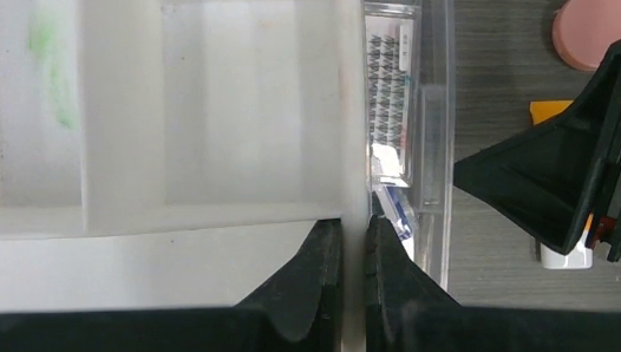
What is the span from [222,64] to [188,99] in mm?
19

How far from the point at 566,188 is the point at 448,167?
11.5cm

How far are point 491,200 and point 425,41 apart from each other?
130 millimetres

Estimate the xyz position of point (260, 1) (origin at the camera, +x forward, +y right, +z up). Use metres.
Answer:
(0.197, -0.019, 0.067)

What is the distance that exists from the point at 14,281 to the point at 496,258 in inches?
11.41

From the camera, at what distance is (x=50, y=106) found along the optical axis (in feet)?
0.689

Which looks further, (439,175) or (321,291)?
(439,175)

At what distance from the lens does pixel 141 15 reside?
194 millimetres

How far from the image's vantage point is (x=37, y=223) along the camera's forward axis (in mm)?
193

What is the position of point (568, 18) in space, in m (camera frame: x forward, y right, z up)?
(0.327, 0.175, 0.107)

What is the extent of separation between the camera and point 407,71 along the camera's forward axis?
333 mm

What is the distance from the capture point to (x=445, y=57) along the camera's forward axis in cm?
33.9

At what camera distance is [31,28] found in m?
0.211

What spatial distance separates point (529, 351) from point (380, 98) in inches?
12.20

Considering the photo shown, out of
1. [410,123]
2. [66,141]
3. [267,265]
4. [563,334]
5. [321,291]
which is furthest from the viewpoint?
[410,123]

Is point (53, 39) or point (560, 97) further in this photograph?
point (560, 97)

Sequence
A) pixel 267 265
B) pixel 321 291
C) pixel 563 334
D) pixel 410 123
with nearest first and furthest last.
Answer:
pixel 563 334 → pixel 321 291 → pixel 267 265 → pixel 410 123

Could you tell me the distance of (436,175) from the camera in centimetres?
34.5

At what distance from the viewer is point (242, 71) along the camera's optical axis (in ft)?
0.649

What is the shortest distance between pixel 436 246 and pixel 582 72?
0.162 metres

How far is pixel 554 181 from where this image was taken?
23.8 centimetres

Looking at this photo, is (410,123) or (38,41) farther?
(410,123)

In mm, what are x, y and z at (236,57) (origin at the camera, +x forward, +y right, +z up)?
(198, -28, 46)
